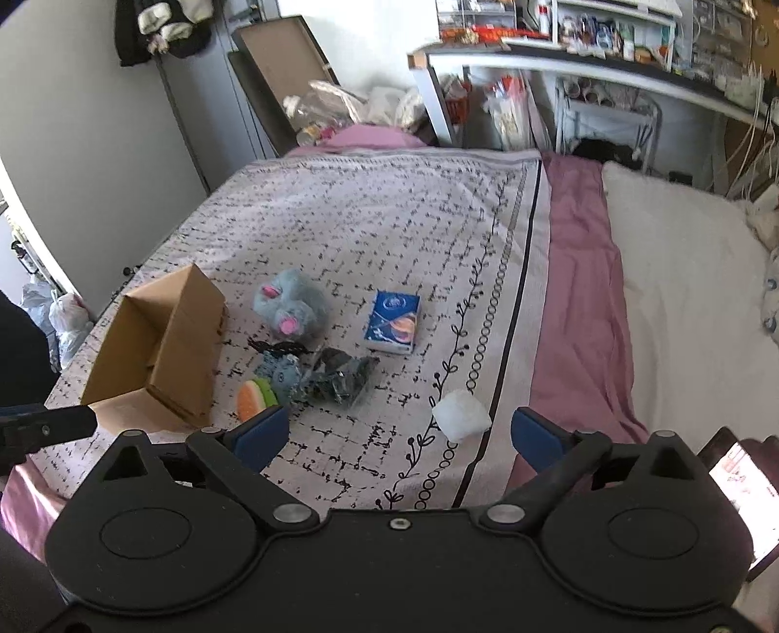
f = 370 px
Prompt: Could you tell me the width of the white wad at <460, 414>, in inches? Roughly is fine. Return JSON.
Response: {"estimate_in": 2}

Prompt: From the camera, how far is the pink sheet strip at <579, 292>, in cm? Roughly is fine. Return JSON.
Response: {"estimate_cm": 41}

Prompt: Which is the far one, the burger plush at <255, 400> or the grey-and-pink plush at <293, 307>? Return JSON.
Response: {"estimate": "grey-and-pink plush"}

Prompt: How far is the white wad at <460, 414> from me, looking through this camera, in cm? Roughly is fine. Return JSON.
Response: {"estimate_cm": 32}

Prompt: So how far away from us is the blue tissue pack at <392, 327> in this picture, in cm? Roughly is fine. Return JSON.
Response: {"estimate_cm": 41}

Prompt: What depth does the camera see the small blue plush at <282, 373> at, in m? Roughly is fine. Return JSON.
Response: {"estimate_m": 0.36}

